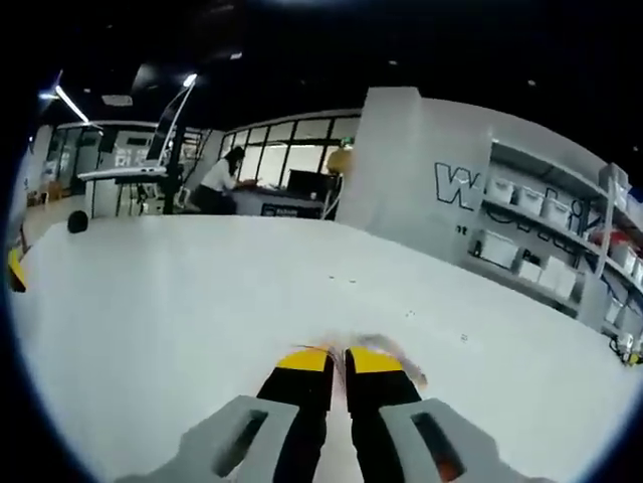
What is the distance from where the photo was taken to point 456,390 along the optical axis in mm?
147

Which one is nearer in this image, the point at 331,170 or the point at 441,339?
the point at 441,339

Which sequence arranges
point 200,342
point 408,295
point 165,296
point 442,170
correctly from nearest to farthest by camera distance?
1. point 200,342
2. point 165,296
3. point 408,295
4. point 442,170

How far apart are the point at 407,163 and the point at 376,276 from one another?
7.779ft

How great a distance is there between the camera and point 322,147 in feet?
12.329

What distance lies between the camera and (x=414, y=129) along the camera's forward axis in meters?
2.217

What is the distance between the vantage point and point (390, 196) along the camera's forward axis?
100.15 inches

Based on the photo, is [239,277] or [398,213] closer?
[239,277]

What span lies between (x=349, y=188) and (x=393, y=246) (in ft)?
6.779

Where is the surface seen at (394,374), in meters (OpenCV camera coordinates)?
(0.026, 0.052, 0.075)

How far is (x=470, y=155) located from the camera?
1.993m

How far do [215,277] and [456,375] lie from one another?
12.70 inches

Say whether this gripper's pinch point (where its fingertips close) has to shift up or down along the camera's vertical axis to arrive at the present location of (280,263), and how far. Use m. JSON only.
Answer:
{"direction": "up", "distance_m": 0.034}

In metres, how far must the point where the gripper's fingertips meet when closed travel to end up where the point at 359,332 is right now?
0.107

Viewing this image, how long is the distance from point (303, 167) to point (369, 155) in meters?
1.841

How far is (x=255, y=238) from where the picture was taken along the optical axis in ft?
1.587

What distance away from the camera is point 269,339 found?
181 mm

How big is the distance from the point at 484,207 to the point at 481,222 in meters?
0.182

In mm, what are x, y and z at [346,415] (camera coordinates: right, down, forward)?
(9, 117, 118)

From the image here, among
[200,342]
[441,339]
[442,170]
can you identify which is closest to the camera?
[200,342]

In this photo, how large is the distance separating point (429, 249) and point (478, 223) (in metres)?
0.694

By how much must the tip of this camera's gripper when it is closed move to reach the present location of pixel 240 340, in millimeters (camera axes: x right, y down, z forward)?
(-95, 26, 39)

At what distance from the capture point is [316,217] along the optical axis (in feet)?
8.898

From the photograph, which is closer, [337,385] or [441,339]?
[337,385]

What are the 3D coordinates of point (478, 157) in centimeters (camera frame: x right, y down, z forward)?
(175.7, -113.1, 194.1)

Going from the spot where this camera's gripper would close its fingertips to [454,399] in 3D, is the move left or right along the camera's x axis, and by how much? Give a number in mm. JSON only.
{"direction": "right", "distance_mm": 101}

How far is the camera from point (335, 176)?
2.575 metres
